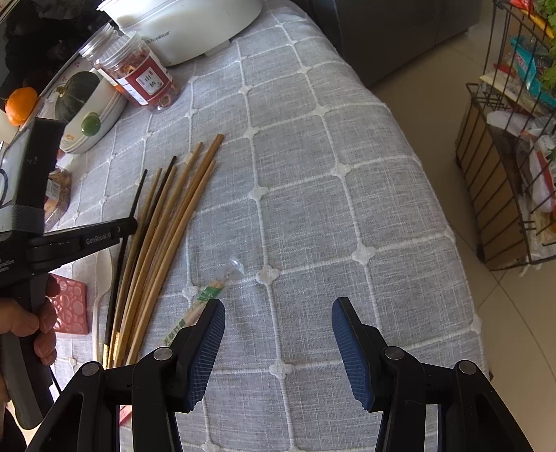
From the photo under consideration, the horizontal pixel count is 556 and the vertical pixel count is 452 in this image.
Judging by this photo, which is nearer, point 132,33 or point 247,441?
point 247,441

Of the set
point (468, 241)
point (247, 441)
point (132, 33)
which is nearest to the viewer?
point (247, 441)

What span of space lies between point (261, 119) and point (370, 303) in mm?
197

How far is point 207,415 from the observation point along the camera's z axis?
0.170 metres

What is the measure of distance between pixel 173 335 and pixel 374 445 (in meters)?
0.181

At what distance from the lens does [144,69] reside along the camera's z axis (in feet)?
0.777

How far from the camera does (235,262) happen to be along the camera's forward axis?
0.204 metres

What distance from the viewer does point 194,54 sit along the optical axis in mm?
301

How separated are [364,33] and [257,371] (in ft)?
1.926

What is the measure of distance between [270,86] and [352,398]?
301 millimetres

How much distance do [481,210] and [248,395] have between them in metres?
0.468

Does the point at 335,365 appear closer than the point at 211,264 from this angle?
Yes

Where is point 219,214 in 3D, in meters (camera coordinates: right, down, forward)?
(-0.053, -0.017, 0.224)

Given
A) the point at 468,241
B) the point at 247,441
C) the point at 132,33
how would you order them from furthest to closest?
the point at 468,241, the point at 132,33, the point at 247,441

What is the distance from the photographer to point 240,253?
8.11 inches

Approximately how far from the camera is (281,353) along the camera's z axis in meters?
0.170

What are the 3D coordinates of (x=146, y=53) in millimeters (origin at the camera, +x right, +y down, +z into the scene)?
(-162, -219, 226)

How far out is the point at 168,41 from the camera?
0.266m

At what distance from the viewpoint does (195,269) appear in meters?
0.215

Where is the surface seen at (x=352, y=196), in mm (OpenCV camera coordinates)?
(56, -29, 192)

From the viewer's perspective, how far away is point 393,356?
6.2 centimetres

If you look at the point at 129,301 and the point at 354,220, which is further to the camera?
the point at 129,301

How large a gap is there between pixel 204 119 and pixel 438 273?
10.95 inches
